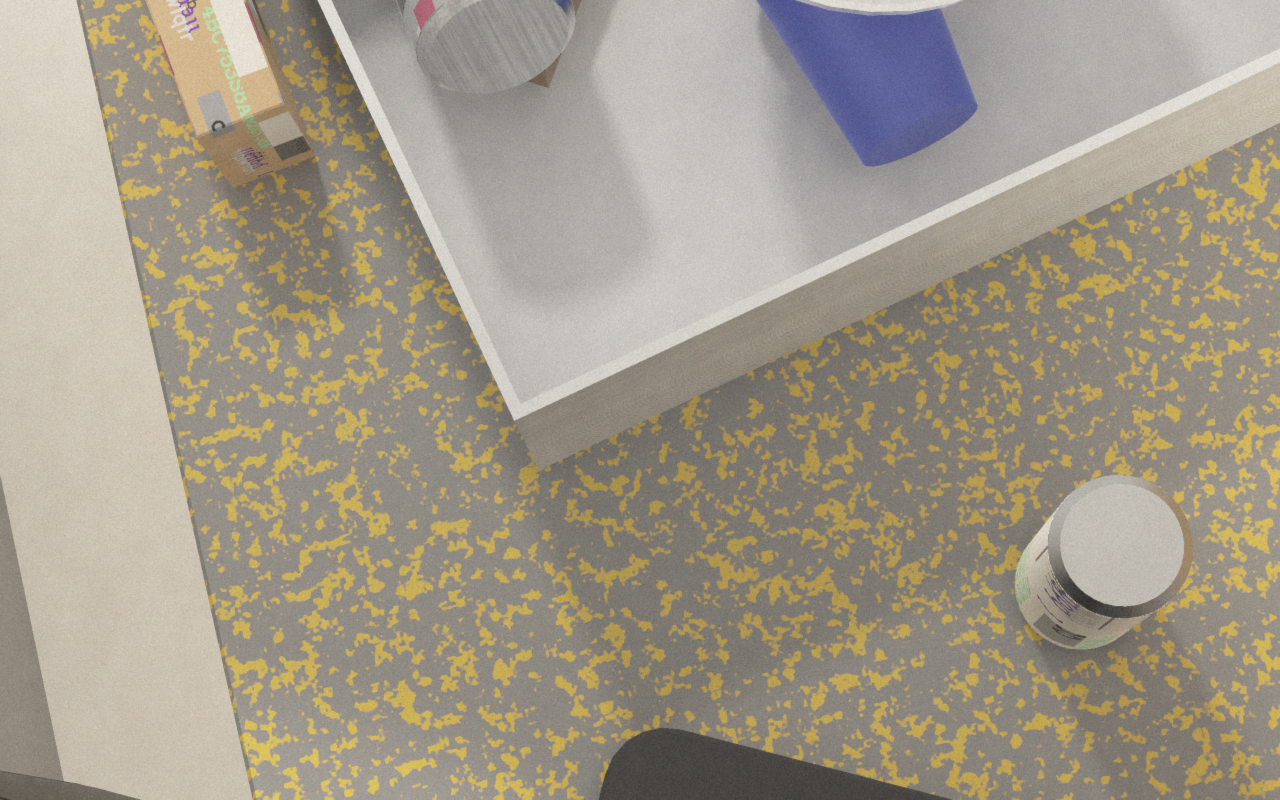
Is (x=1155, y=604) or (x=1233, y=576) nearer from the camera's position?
(x=1155, y=604)

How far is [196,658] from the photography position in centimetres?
177.9

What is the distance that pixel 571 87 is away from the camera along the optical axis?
1154 mm

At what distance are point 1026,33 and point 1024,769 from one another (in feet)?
1.028

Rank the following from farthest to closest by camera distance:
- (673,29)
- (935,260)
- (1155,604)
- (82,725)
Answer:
(82,725) > (673,29) > (935,260) > (1155,604)

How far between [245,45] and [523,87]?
13.1 centimetres

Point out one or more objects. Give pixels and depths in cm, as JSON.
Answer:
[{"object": "can", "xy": [1104, 562], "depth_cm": 97.7}]

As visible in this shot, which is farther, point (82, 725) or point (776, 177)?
point (82, 725)

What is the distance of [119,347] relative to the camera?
5.971ft

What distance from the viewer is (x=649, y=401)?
3.590 ft

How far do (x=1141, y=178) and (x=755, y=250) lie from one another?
0.164 metres

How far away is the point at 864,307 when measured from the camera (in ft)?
3.649

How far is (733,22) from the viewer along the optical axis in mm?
1157

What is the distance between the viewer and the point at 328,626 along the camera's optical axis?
112.0 cm

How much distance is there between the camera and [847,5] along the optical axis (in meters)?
1.008

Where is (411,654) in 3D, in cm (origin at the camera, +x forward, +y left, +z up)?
(111.6, 9.5, -10.6)

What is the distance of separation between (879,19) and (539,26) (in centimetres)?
13.8

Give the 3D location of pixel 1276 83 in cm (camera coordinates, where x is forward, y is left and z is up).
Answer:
(105.9, -25.1, 12.5)
